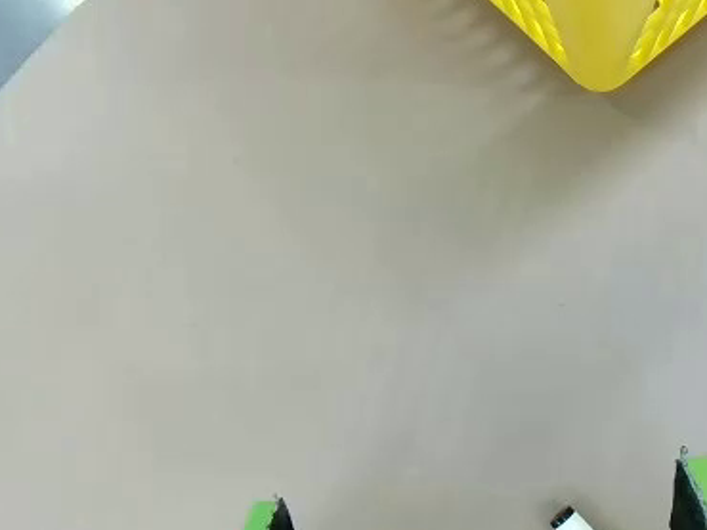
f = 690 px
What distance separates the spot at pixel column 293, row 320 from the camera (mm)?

about 267 mm

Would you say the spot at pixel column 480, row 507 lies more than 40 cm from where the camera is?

no

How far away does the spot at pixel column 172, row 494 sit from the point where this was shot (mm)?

about 273 mm

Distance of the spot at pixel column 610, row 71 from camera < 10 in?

yes

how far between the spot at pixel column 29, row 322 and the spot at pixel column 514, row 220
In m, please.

about 0.230 m

